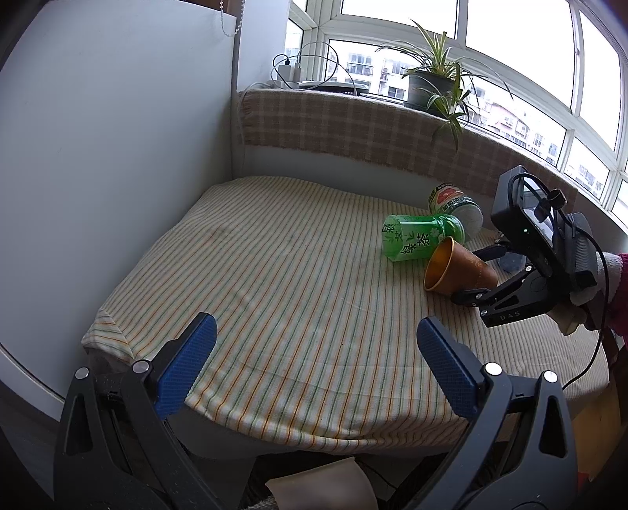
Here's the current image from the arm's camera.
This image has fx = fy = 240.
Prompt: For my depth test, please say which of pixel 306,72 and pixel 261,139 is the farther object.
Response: Pixel 306,72

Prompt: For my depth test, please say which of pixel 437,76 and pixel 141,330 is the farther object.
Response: Pixel 437,76

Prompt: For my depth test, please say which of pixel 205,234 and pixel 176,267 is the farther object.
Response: Pixel 205,234

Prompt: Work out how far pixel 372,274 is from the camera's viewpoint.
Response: 0.303 m

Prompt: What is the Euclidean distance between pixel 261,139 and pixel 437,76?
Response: 0.472 m

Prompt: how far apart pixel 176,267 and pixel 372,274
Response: 0.250 m

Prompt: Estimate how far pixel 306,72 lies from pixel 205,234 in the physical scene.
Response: 1.086 m

